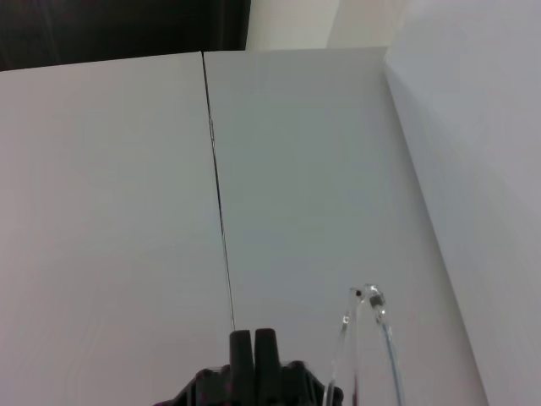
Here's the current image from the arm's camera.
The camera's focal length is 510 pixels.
Please tell me the depth of the surface at (178, 191) as seen from the camera. Answer in inches. Reply in plain English.

Close to 33.5 inches.

Which one is farther, camera-wise: the surface at (462, 189) or the surface at (342, 146)? Reply in plain English.

I'd go with the surface at (342, 146).

Is the surface at (62, 15) or the surface at (479, 87) the nearer one? Reply in plain English.

It looks like the surface at (479, 87) is nearer.

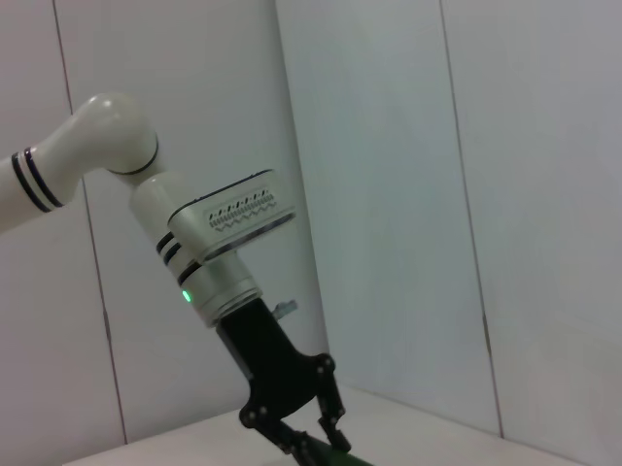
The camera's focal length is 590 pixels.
Please tell me the depth of the surface at (177, 347) as seen from the camera. Answer in inches. Reply in plain English.

Close to 39.1 inches.

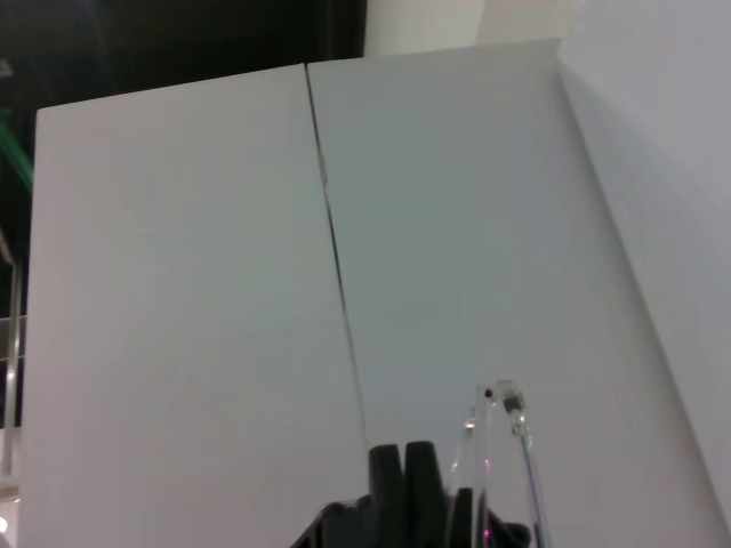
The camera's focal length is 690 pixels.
Please tell me the depth of the surface at (592, 317) as seen from the camera. Answer in inches. Reply in plain English.

Close to 32.8 inches.

